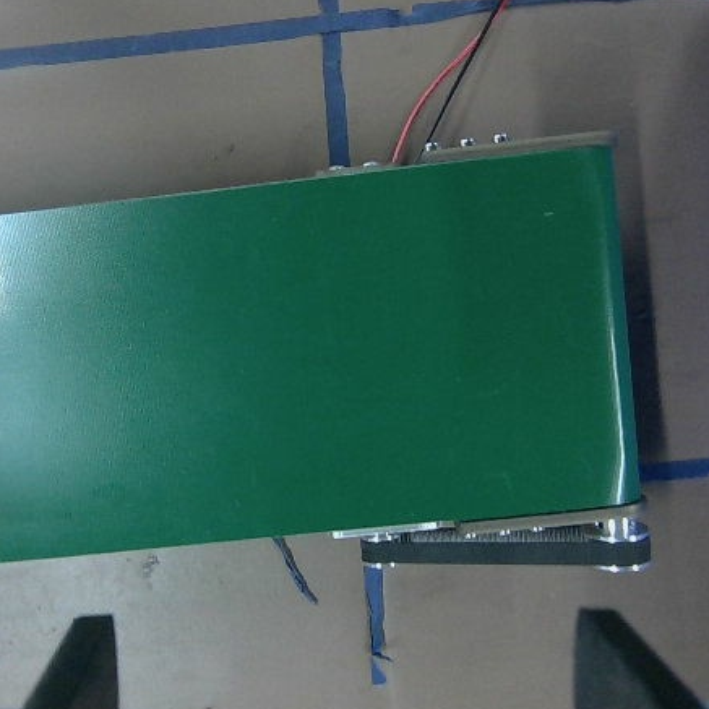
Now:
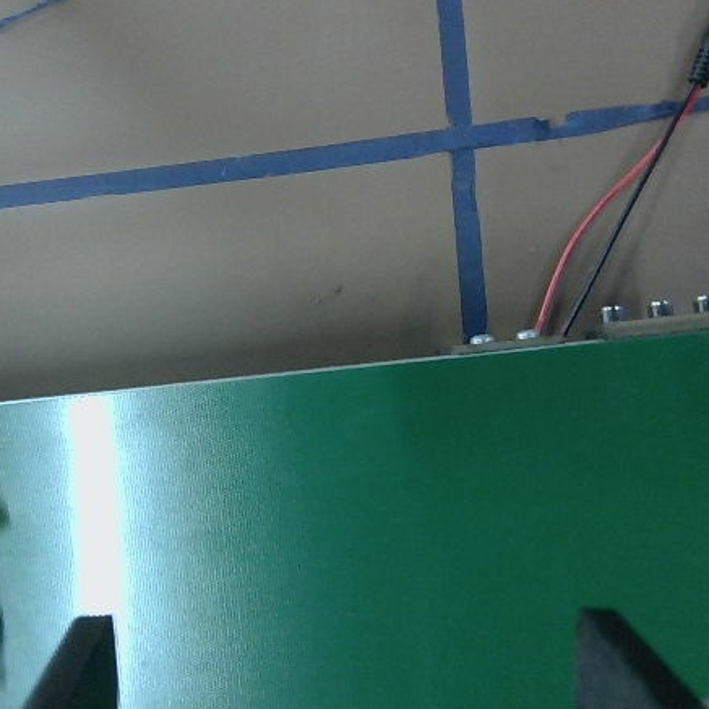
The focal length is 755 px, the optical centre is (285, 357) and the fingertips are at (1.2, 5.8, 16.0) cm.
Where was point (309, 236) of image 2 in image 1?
[206, 103]
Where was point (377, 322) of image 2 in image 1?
[262, 174]
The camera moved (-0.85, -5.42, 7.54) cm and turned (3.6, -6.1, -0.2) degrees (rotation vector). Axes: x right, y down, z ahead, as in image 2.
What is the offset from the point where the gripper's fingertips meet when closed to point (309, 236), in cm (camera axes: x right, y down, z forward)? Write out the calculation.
Same point in image 1: (206, 103)
Lens distortion: small
With the camera's turn undone = (206, 103) rotated by (-3.6, 6.1, 0.2) degrees = (288, 156)
Disparity in y = 156 − 236 = -80 px
Pixels from centre = 156 − 357 = -201 px
Depth = (focal length × move down − pixels from centre × move ahead) / disparity = (755 × (-5.42) − (-201) × 7.54) / (-80) = (-4092.1 − (-1515.54)) / (-80) = -2576.56 / (-80) = 32.2 cm
Right of the camera = (x − centre x) × depth / focal length = (309 − 285) × 32.2 / 755 = 1.0 cm
Down from the camera = (y − centre y) × depth / focal length = (236 − 357) × 32.2 / 755 = -5.2 cm
From the fingertips = (right, down, depth) − fingertips = (1.0, -5.2, 32.2) − (1.2, 5.8, 16.0) = (-0.2, -11.0, 16.2) cm
Between the fingers? no
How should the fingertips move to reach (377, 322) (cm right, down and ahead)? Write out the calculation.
Same point in image 1: (262, 174)
Lens distortion: small
With the camera's turn undone = (262, 174) rotated by (-3.6, 6.1, 0.2) degrees = (343, 223)
Disparity in y = 223 − 322 = -99 px
Pixels from centre = 223 − 357 = -134 px
Depth = (focal length × move down − pixels from centre × move ahead) / disparity = (755 × (-5.42) − (-134) × 7.54) / (-99) = (-4092.1 − (-1010.36)) / (-99) = -3081.74 / (-99) = 31.1 cm
Right of the camera = (x − centre x) × depth / focal length = (377 − 285) × 31.1 / 755 = 3.8 cm
Down from the camera = (y − centre y) × depth / focal length = (322 − 357) × 31.1 / 755 = -1.4 cm
From the fingertips = (right, down, depth) − fingertips = (3.8, -1.4, 31.1) − (1.2, 5.8, 16.0) = (2.6, -7.2, 15.1) cm
Between the fingers? no
